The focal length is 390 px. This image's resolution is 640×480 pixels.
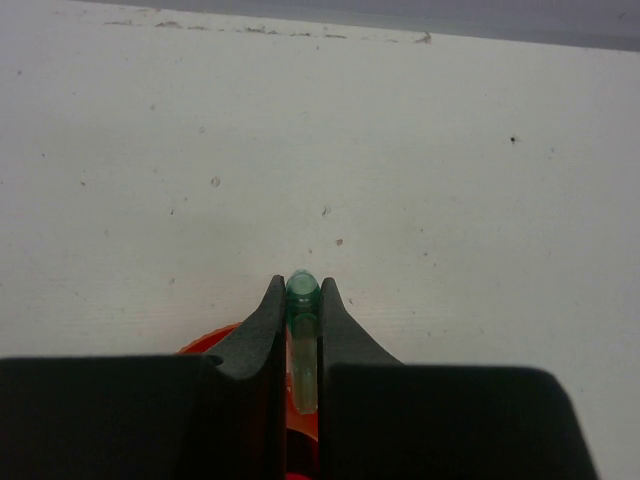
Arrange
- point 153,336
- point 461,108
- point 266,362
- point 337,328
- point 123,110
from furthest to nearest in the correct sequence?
point 461,108 → point 123,110 → point 153,336 → point 337,328 → point 266,362

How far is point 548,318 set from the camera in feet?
1.03

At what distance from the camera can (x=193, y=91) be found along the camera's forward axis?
12.74 inches

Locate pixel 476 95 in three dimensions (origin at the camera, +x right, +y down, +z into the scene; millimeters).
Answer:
(139, -137, 359)

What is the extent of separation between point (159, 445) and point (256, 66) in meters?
0.35

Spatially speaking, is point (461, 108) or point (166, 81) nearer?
point (166, 81)

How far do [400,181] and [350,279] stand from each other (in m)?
0.09

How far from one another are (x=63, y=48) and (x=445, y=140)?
33.1cm

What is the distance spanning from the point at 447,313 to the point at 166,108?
0.918 ft

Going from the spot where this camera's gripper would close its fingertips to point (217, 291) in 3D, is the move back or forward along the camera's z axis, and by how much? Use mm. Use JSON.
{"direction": "forward", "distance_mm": 138}

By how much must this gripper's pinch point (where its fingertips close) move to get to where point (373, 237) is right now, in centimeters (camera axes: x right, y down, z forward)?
(4.6, -2.9, 16.4)

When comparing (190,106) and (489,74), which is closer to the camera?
(190,106)

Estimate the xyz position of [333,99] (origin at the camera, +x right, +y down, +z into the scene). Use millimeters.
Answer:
(6, -125, 339)

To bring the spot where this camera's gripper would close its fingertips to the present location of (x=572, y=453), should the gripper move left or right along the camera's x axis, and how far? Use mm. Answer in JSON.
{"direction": "right", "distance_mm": 27}

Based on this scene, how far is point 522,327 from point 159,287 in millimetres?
281

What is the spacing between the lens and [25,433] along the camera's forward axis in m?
0.03

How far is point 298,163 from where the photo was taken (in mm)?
319

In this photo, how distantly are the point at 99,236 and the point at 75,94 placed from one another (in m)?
0.12

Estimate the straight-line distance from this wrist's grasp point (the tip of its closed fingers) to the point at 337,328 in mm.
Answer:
52

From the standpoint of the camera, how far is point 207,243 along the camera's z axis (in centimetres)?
29.4

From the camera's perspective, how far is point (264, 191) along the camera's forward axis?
1.016ft

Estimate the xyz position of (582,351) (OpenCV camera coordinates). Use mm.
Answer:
(206, 87, 311)

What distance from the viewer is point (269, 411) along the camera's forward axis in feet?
0.26

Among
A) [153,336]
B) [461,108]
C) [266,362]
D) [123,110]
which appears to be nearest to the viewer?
[266,362]

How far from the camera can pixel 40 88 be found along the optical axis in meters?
0.31

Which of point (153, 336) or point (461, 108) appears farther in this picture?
point (461, 108)

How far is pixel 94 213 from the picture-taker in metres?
0.29
